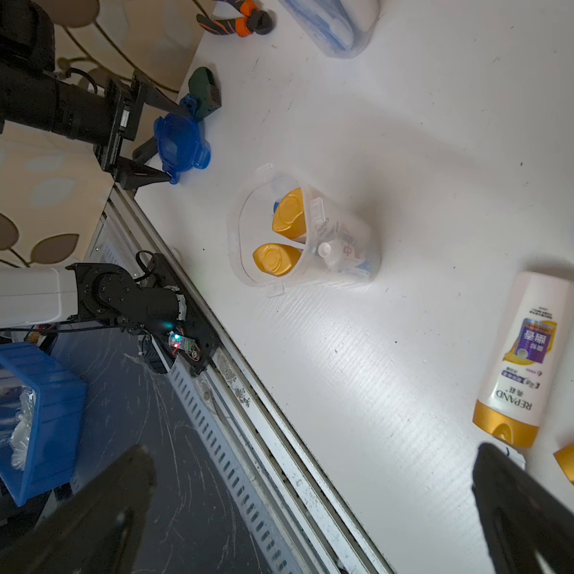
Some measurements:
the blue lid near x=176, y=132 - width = 7.1cm
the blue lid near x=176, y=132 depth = 46.4cm
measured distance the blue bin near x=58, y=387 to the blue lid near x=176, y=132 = 47.6cm
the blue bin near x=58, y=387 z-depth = 58.0cm
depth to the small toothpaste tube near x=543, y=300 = 22.8cm
